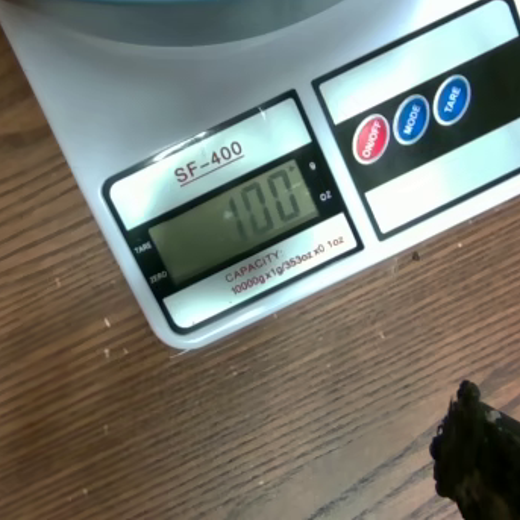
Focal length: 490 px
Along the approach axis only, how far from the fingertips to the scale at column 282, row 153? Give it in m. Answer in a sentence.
The remaining forward travel before the fingers are even with the scale at column 282, row 153 is 0.083 meters.
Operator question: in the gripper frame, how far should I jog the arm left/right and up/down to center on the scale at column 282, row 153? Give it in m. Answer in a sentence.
In the tool frame, pointing the fingers straight at the scale at column 282, row 153 calls for a shift of 0.021 meters right and 0.030 meters up.
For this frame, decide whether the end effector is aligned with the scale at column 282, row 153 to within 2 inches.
yep
